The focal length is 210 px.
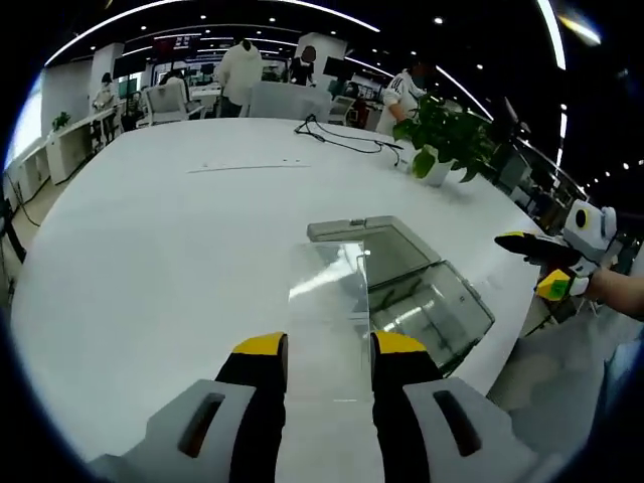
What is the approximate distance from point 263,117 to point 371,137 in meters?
0.58

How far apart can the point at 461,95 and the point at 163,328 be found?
6146mm

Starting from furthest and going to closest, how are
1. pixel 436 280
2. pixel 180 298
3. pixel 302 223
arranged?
pixel 302 223
pixel 436 280
pixel 180 298

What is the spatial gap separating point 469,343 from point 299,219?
28.9 centimetres

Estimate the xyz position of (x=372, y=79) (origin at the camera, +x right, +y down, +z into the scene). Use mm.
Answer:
(1084, -3830, 3947)

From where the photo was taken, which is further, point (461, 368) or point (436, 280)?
point (436, 280)

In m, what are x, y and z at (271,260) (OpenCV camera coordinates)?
(-0.069, 0.025, 0.255)

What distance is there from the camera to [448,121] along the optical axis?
50.5 centimetres

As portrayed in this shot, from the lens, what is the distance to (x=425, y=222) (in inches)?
16.99

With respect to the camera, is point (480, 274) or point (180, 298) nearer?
point (180, 298)

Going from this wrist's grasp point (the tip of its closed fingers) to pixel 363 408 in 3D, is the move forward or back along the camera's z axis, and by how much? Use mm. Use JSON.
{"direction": "forward", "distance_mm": 30}

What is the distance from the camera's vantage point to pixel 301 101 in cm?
97.7

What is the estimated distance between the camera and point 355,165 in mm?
591

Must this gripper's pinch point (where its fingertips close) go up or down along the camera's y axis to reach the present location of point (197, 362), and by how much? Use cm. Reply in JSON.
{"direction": "down", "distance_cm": 5.0}

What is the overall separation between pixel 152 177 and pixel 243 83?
177.8cm

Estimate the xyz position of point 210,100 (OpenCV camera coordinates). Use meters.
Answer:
(-1.348, -1.616, 1.783)

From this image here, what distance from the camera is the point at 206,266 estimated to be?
22.0cm

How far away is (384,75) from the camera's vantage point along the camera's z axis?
3910 millimetres

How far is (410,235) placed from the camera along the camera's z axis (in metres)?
0.32

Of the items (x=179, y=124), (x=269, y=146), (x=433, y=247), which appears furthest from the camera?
(x=179, y=124)

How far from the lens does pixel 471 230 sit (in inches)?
19.03

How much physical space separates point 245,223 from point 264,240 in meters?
0.04

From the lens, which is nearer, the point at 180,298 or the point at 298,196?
the point at 180,298

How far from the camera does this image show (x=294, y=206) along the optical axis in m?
0.35

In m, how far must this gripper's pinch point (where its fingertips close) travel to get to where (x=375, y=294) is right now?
0.11

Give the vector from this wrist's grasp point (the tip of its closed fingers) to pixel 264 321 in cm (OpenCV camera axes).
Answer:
(-6.6, 2.2, 7.6)

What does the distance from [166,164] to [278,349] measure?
51.4 cm
